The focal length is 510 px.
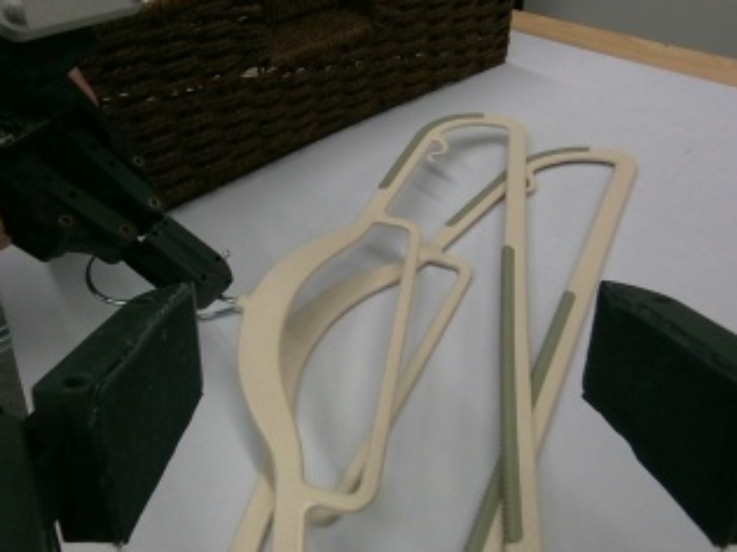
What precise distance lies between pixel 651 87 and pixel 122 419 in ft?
1.446

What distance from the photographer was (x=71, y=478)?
6.5 cm

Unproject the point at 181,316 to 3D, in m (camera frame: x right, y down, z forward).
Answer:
(-0.034, 0.007, 0.090)

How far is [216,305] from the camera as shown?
274 mm

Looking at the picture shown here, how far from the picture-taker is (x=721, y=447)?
7.3 cm

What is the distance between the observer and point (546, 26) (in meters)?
0.539

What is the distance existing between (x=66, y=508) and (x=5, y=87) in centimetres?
17.5

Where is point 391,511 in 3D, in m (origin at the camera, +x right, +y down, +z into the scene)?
(0.008, 0.087, 0.187)

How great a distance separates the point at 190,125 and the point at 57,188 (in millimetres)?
140

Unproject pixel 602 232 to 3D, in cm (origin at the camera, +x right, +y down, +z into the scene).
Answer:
(12.7, -2.4, 28.1)

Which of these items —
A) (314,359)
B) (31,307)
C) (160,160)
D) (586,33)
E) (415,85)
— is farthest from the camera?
(586,33)

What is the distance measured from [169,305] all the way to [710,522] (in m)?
0.091

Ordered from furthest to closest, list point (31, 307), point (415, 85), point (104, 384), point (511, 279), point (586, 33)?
point (586, 33) → point (415, 85) → point (31, 307) → point (511, 279) → point (104, 384)

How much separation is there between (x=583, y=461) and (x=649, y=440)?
119mm

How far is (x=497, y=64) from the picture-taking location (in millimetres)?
451

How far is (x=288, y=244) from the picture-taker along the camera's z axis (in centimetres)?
30.5

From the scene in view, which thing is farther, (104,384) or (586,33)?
(586,33)

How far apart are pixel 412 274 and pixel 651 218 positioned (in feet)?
0.454

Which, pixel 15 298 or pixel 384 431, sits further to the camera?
pixel 15 298

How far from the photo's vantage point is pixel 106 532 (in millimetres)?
67

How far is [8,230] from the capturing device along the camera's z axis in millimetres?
186

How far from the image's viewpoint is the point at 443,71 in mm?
417
